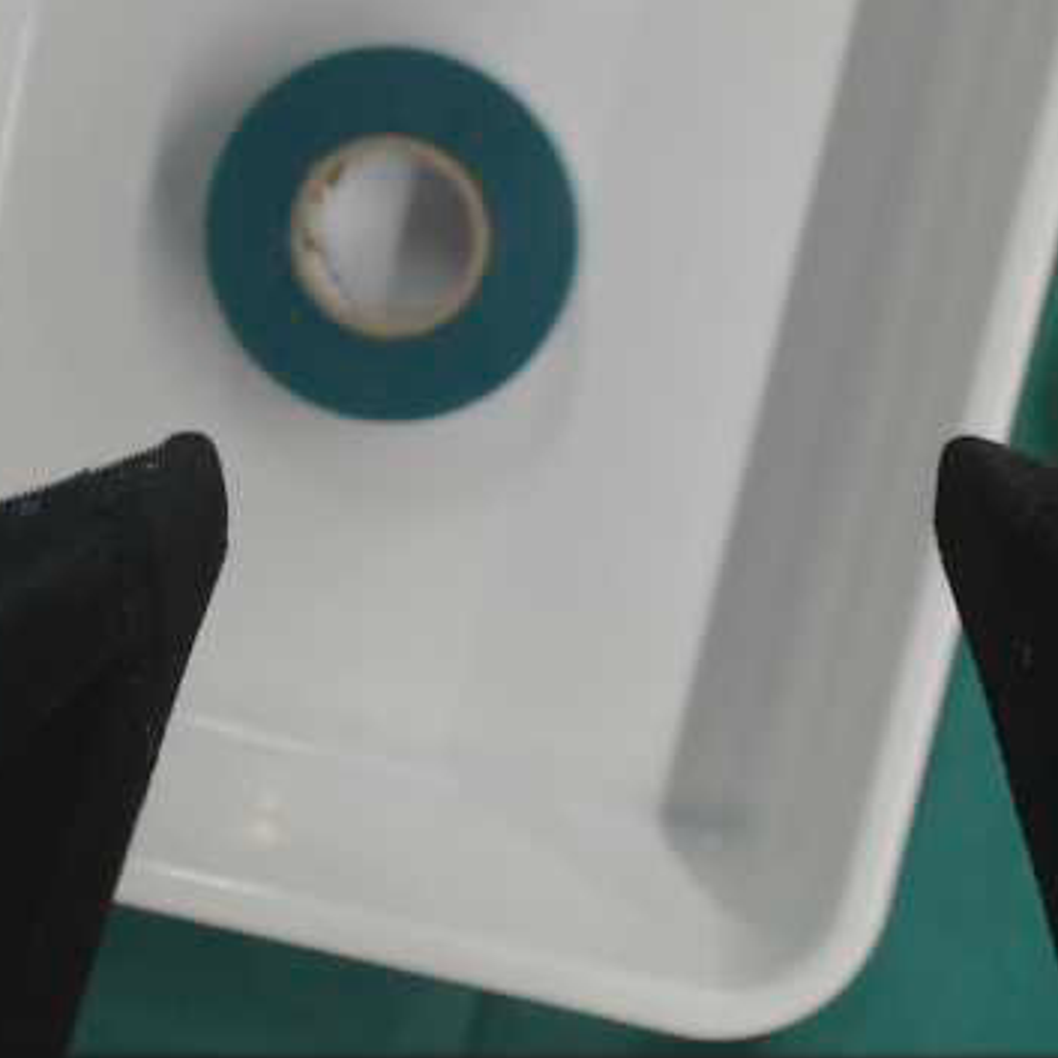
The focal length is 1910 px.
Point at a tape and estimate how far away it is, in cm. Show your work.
Location: (370, 352)
Endpoints: (392, 49), (392, 418)
Apparent size = 418 - 49 = 369 px
Physical size ≈ 6.9 cm
Distance = focal length * physical size / apparent size = 1910 * 6.9 / 369 = 35.7 cm
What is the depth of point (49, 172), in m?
0.374
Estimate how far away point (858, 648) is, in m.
0.361
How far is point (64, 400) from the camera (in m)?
0.379
